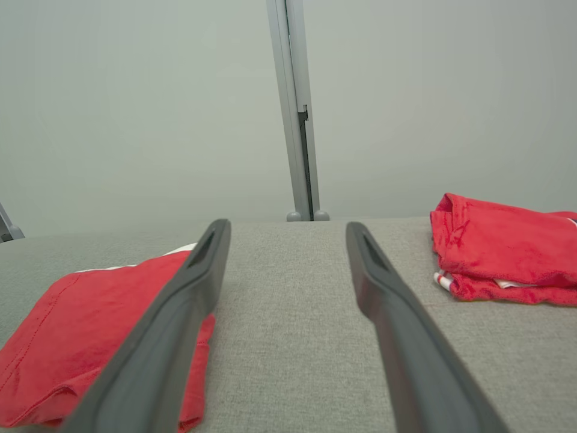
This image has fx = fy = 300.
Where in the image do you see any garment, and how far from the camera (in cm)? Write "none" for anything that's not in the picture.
<71, 336>, 21.6 centimetres
